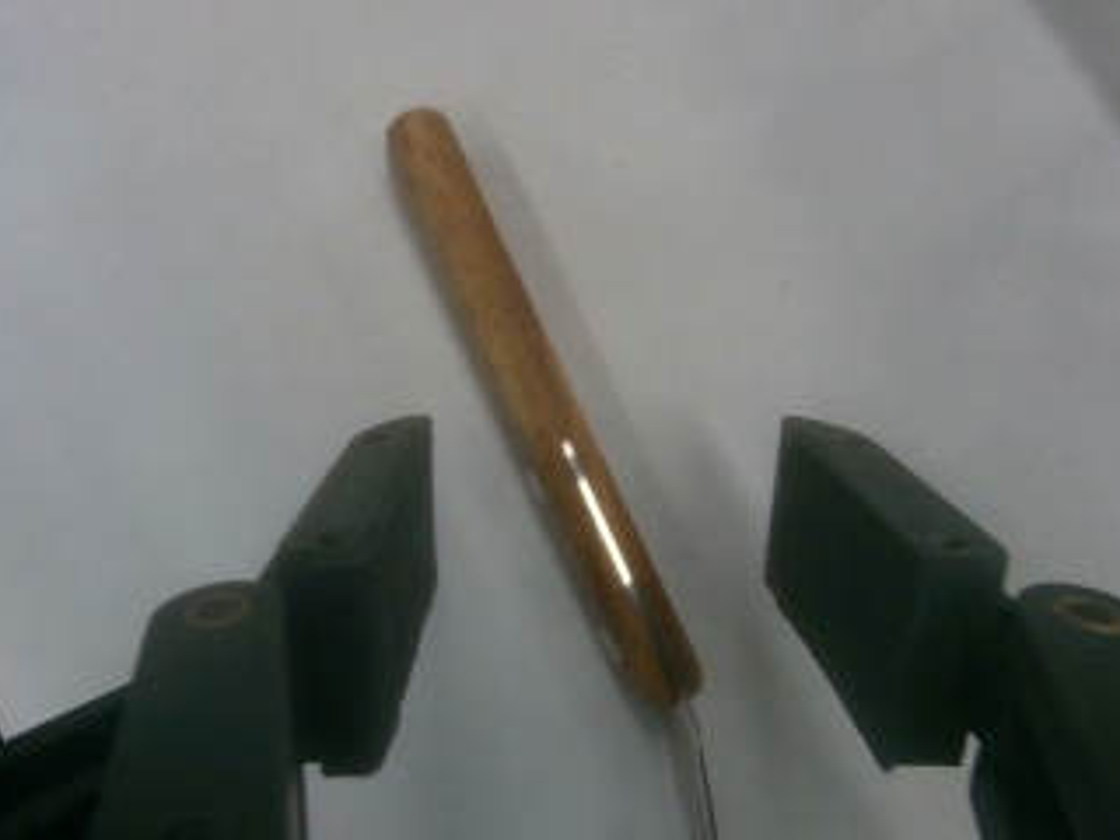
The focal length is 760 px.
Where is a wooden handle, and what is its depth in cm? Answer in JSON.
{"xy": [435, 176], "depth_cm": 11.7}
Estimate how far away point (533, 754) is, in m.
0.124
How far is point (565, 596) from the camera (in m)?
0.126
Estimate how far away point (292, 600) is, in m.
0.068
